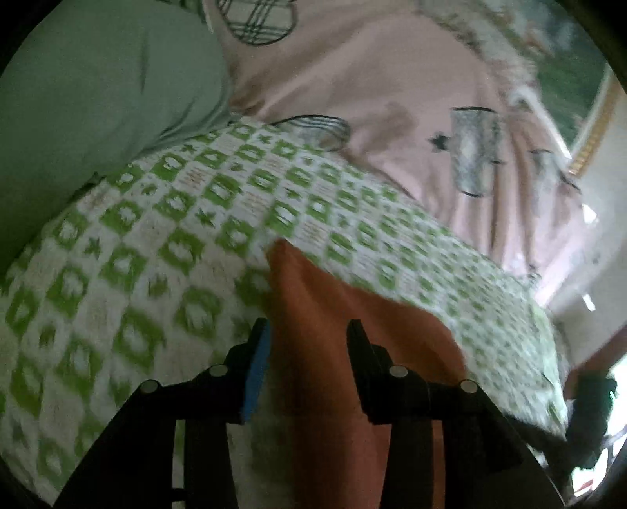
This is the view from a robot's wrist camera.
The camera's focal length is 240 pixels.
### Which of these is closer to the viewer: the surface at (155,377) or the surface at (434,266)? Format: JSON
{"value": "surface at (155,377)"}

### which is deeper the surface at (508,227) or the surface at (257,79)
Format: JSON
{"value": "surface at (508,227)"}

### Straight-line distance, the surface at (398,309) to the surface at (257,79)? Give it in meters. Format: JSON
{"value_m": 0.418}

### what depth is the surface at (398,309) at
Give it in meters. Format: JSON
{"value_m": 0.236}

